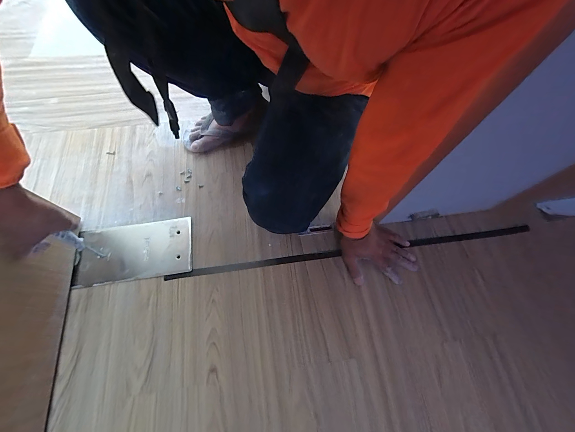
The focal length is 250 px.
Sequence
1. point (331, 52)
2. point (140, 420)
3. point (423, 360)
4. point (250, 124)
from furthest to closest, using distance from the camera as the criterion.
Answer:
point (250, 124) → point (423, 360) → point (140, 420) → point (331, 52)

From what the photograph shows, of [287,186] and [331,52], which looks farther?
[287,186]

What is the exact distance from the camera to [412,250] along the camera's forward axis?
577 millimetres

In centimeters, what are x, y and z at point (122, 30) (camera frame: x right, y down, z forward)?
(-24.0, -26.9, 36.0)

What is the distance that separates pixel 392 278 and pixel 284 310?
0.810 ft

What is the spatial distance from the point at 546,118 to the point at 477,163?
0.453ft

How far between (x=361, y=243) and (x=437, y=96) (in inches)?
13.85

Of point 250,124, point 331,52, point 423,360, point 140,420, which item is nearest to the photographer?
point 331,52

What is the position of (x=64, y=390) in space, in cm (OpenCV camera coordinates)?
(-40.3, 31.5, 44.7)

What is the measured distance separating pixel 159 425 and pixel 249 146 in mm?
625

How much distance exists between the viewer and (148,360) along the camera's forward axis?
18.56 inches

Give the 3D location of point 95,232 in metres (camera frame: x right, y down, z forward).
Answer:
(-0.439, 0.037, 0.566)

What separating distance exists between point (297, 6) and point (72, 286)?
633 millimetres

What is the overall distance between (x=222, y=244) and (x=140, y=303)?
0.661 feet

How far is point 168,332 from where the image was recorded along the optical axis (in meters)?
0.49

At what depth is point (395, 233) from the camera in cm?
58.0

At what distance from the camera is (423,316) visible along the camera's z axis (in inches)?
20.55

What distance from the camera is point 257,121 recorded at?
2.265 feet

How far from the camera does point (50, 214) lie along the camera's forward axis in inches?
13.65

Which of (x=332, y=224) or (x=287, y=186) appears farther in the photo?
(x=332, y=224)

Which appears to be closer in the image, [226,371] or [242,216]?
[226,371]

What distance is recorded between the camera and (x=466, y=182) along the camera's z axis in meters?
0.61

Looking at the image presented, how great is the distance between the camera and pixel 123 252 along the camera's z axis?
552 mm
